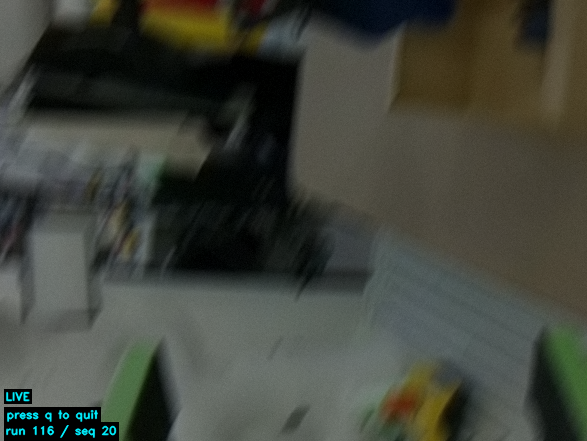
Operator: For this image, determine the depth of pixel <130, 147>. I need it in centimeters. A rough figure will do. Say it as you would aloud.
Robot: One hundred ninety-eight centimetres
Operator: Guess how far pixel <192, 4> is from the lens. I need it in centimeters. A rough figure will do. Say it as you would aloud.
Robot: One hundred ninety-one centimetres
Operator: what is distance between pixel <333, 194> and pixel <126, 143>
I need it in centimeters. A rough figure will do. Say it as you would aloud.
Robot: One hundred sixteen centimetres
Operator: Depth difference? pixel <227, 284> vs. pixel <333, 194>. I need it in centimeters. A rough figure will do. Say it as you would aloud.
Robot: Thirty-three centimetres
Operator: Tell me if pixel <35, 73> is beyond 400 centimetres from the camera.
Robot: No
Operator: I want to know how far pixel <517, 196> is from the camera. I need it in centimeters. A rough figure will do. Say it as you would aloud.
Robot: Sixty centimetres
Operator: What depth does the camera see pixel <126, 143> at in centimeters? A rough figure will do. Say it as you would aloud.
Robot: One hundred ninety-seven centimetres
